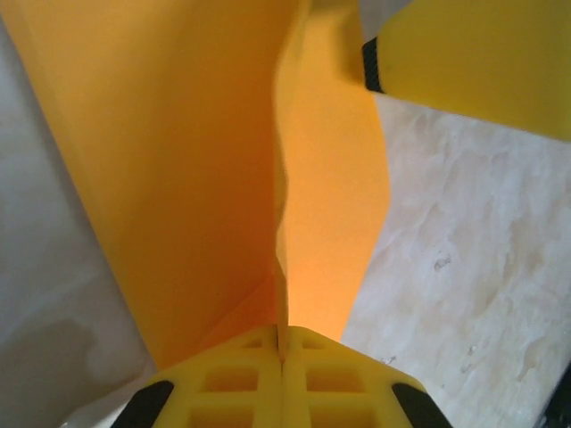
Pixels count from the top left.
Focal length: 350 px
more remote of the surface at 422,267 and the paper at 179,161: the surface at 422,267
camera range to the surface at 560,283: 275 mm
the surface at 518,291 distance to camera: 228 mm
sensor-to-surface at 110,300 distance: 83 mm
the surface at 103,285 depth from viewpoint: 82 mm
the surface at 271,376 camera distance: 66 mm
distance camera to the surface at 95,411: 85 mm
